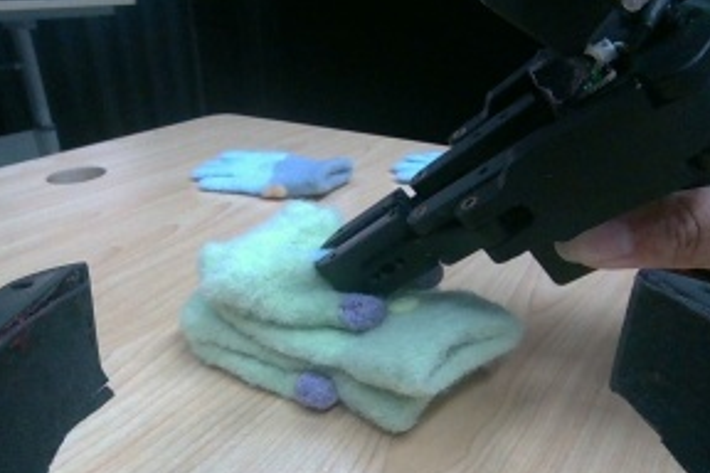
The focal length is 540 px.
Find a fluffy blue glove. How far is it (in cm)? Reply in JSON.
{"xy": [272, 176], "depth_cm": 40.4}
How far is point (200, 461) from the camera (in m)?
0.17
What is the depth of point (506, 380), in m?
0.20
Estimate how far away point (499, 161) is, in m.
0.15
